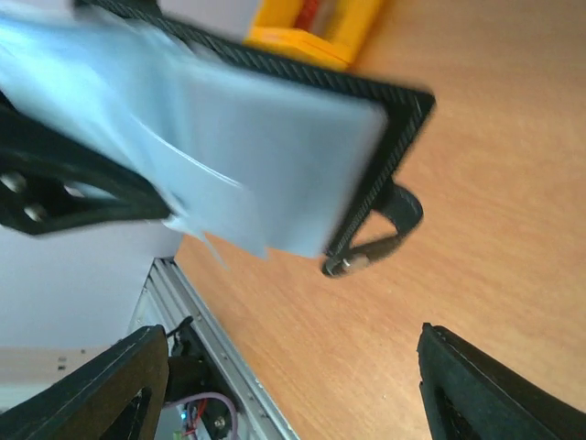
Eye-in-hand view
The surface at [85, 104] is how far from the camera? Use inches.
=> 4.7 inches
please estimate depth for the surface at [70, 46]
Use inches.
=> 4.1 inches
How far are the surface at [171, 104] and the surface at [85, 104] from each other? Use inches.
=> 1.4 inches
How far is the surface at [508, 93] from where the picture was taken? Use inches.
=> 12.4 inches
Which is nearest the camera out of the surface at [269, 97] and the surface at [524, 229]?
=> the surface at [269, 97]
